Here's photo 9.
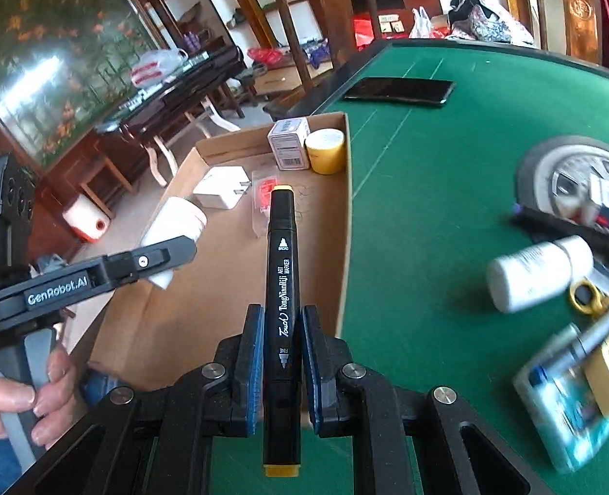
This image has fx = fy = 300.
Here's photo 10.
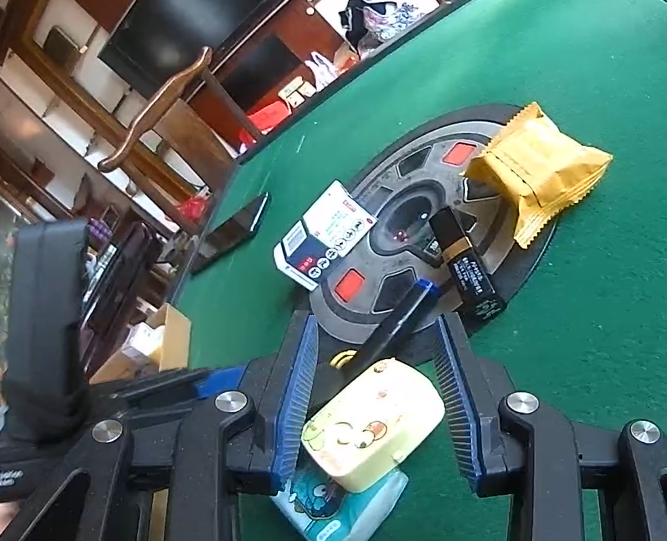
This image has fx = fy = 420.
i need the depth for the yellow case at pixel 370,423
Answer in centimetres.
Around 17.3 centimetres.
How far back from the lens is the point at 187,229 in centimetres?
Somewhere near 104.9 centimetres.
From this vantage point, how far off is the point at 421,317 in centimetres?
I'd say 22.1 centimetres.
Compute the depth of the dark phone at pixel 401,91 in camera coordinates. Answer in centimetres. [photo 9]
Roughly 36.8 centimetres.
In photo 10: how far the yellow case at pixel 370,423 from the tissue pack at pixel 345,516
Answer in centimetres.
4.6 centimetres or so.
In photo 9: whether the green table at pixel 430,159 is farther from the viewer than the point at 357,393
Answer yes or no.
Yes
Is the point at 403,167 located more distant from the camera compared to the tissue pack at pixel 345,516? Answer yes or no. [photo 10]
Yes
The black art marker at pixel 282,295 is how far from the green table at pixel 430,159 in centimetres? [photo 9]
23.4 centimetres
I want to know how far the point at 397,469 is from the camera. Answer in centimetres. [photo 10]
The camera is 17.3 centimetres from the point at 397,469.
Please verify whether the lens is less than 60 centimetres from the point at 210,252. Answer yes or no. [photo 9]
Yes
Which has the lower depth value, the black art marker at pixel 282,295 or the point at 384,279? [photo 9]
The closer one is the black art marker at pixel 282,295.
